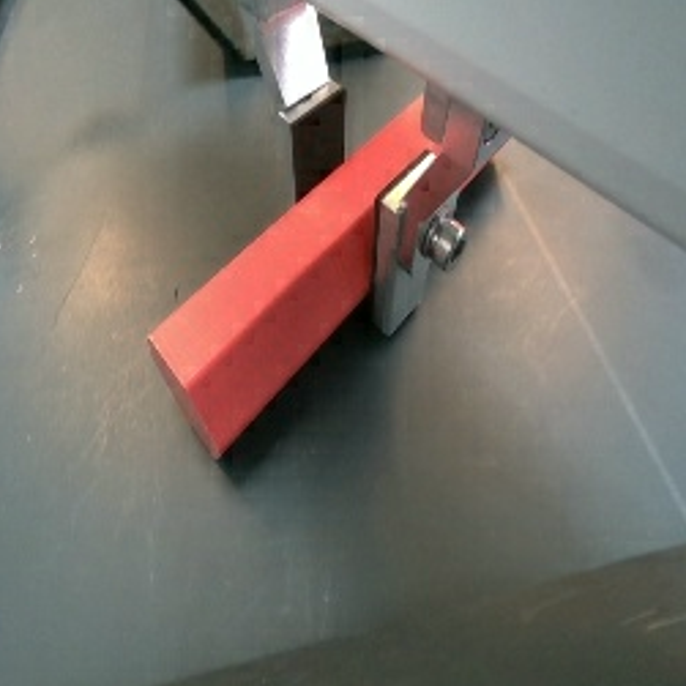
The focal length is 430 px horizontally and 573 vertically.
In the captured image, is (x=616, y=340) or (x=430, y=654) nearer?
(x=430, y=654)

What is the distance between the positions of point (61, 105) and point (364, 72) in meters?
0.156

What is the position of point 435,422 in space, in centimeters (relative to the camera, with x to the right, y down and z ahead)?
(2.8, 1.8, 12.8)

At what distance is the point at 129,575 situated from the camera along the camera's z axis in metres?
0.109

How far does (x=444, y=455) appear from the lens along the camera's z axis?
0.406 feet

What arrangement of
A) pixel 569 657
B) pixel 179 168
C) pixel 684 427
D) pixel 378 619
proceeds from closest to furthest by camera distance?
1. pixel 569 657
2. pixel 378 619
3. pixel 684 427
4. pixel 179 168

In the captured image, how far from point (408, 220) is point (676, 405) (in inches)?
3.73

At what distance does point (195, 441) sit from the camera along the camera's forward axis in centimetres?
12.6

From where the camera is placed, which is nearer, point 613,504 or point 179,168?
point 613,504

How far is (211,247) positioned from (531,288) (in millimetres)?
119

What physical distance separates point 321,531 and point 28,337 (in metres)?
0.115

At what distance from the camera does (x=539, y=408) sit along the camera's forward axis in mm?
130

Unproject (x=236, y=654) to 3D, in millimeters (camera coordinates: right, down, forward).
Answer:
(-25, 56, 101)

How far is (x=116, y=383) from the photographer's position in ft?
0.446

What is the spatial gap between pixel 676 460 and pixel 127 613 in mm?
152

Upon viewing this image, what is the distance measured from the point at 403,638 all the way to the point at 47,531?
0.097 m

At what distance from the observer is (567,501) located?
0.384 ft

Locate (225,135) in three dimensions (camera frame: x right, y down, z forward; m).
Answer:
(-0.055, -0.073, 0.197)

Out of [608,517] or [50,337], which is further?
[50,337]

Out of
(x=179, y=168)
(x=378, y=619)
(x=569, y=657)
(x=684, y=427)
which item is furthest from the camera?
(x=179, y=168)

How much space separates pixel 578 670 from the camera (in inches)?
3.19

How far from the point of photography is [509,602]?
0.097 m

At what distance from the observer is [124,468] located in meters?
0.123
